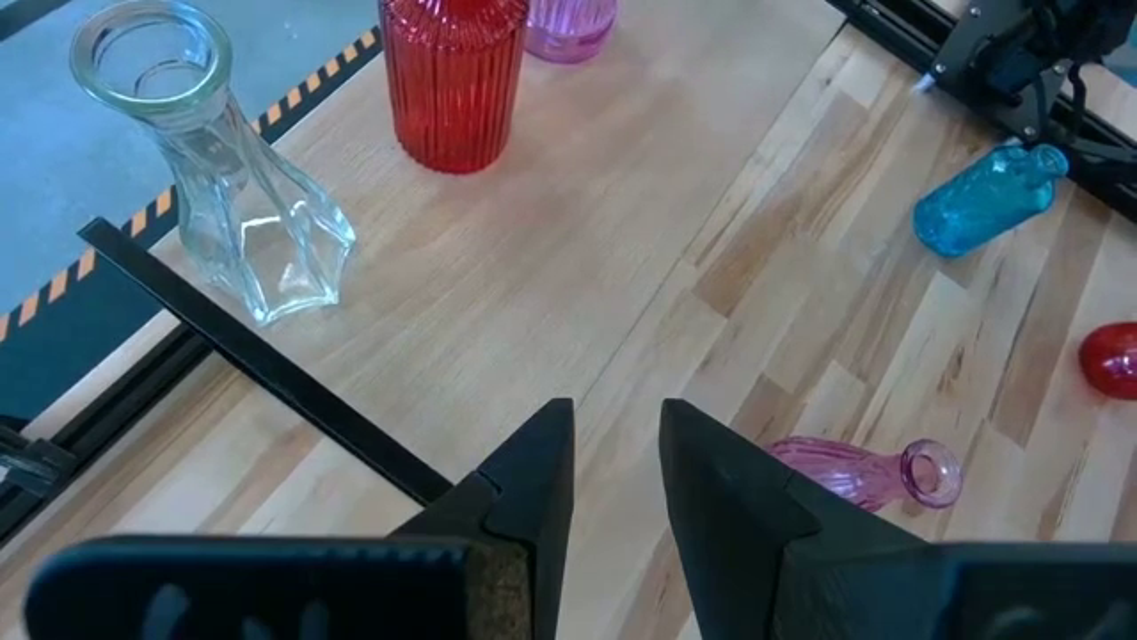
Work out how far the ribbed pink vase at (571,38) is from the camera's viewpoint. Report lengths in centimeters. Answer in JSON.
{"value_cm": 31.5}
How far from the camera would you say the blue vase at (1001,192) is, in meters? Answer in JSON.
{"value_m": 0.456}
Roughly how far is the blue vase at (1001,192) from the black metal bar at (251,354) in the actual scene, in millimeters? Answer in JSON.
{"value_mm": 537}
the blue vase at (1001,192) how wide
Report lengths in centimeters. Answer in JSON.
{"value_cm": 6.0}
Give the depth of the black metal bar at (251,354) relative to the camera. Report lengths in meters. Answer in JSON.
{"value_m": 0.219}
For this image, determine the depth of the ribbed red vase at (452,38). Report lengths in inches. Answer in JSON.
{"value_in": 8.9}
